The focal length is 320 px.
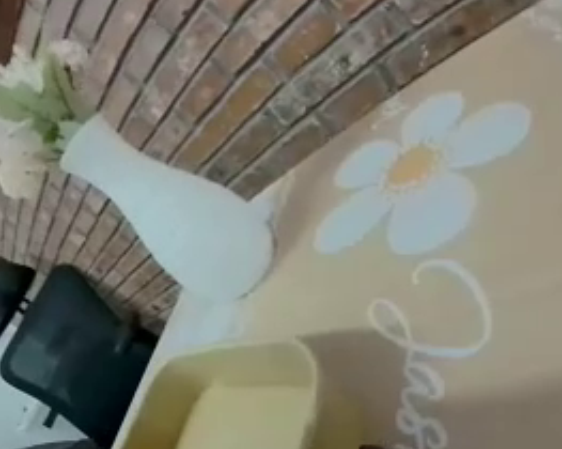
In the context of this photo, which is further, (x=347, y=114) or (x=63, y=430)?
(x=63, y=430)

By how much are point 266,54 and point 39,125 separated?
1.218 feet

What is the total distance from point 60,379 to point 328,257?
1197mm

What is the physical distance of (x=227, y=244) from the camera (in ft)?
0.927

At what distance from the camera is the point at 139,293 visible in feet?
3.391

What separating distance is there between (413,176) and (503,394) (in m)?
0.168

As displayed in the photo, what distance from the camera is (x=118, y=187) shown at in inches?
10.16

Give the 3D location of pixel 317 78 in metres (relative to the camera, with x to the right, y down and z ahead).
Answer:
(0.059, -0.228, 0.502)

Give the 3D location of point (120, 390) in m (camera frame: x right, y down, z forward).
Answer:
(-0.578, 0.594, 0.974)

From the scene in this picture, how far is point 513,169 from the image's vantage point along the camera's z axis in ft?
0.569

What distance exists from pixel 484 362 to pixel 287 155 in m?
0.520

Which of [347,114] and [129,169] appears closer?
[129,169]

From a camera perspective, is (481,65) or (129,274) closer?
(481,65)

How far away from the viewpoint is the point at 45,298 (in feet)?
3.122

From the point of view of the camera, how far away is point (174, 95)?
21.87 inches

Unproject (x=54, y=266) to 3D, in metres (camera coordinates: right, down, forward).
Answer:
(-0.864, 0.133, 1.046)

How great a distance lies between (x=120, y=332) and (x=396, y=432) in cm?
73.5

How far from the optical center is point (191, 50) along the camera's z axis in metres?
0.499

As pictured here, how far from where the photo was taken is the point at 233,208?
0.291 metres

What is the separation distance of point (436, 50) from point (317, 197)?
315 mm

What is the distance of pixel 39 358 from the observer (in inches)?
35.97

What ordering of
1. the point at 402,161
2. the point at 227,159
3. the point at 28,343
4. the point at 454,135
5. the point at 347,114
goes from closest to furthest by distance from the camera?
the point at 454,135, the point at 402,161, the point at 347,114, the point at 227,159, the point at 28,343

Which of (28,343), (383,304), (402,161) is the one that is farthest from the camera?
(28,343)
